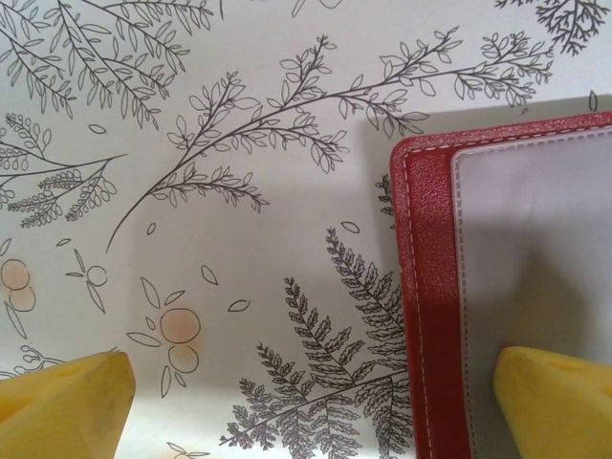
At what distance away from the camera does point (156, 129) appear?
0.351ft

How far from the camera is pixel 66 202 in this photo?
0.371 ft

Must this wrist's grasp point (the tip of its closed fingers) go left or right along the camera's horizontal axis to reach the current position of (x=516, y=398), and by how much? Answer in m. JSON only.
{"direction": "right", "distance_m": 0.047}

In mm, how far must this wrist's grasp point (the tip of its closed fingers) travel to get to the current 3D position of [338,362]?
12

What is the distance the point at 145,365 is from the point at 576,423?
0.11m

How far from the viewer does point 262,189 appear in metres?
0.10

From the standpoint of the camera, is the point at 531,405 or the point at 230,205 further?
the point at 230,205

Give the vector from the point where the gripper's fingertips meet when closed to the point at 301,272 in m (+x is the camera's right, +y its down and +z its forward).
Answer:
(-0.004, -0.023, 0.009)

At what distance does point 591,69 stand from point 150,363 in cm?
14.3

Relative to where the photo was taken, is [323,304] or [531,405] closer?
[531,405]

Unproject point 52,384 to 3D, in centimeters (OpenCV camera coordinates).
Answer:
(-5.1, 3.1, 7.3)

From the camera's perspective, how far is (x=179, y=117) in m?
0.11

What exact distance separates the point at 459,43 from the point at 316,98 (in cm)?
3.8

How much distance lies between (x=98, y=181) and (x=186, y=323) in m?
0.05

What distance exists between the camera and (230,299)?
0.11 m

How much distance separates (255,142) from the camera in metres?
0.10

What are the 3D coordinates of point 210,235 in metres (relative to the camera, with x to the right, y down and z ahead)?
(-0.028, 0.002, 0.107)

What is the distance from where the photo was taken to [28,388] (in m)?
0.07

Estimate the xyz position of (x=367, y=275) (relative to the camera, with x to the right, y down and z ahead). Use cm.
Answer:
(1.6, 1.2, 10.0)

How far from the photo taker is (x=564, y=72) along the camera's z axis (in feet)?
0.29

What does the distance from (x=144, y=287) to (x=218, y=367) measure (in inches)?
1.28

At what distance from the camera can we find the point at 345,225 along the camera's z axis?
0.10 m

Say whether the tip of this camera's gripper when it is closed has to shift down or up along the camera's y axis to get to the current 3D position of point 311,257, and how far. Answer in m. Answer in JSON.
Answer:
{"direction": "up", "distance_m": 0.027}

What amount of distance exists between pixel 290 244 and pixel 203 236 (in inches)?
1.01

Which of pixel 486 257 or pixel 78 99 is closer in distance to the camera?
pixel 486 257
